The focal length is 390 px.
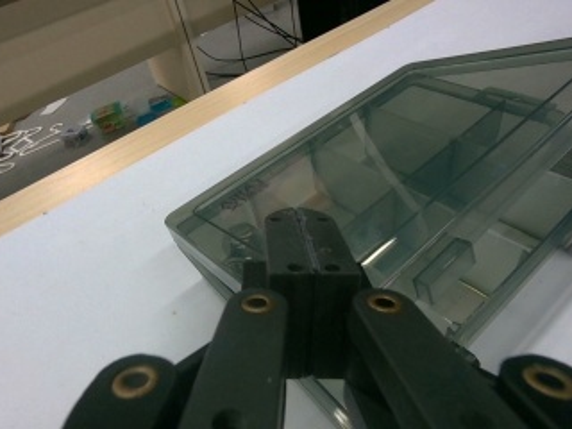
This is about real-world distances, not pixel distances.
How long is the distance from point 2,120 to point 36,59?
0.243 m

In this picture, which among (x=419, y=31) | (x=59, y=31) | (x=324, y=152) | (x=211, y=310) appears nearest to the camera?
(x=211, y=310)

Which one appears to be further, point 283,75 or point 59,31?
point 59,31

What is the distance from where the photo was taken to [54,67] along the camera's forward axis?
1.309 meters

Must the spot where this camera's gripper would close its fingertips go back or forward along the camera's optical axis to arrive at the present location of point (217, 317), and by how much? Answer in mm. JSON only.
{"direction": "forward", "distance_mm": 92}

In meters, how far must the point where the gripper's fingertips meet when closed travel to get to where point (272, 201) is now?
0.109

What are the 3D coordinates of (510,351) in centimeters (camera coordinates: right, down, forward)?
(9.6, 5.8, 17.0)

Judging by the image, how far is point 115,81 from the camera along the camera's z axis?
222.1 centimetres

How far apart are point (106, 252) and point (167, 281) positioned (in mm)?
58

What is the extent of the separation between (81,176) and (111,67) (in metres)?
1.282

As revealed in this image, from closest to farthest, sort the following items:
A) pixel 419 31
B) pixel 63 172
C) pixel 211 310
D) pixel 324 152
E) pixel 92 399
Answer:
pixel 92 399 → pixel 211 310 → pixel 324 152 → pixel 63 172 → pixel 419 31

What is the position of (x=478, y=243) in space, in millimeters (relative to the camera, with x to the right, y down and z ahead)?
(102, 16, 213)

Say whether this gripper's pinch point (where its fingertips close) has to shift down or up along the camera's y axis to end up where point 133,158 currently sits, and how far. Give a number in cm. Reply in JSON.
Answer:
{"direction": "up", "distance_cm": 6.3}

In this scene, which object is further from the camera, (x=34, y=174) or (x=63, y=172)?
(x=34, y=174)

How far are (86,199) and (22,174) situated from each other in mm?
1705

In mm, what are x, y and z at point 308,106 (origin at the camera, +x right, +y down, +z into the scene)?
(19, -97, 349)

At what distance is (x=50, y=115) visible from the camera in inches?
81.03

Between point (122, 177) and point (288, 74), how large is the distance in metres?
0.233

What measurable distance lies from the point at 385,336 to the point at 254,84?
420mm

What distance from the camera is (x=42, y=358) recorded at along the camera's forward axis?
0.203 metres

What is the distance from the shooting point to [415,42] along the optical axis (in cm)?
41.2

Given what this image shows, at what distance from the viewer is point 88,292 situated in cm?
23.2

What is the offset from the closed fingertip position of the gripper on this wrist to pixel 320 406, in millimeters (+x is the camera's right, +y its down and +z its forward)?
(11, 73, 48)

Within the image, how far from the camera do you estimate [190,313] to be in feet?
0.688

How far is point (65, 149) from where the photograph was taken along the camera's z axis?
175.4 centimetres

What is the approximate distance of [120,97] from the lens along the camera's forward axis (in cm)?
205.9

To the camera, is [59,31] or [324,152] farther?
[59,31]
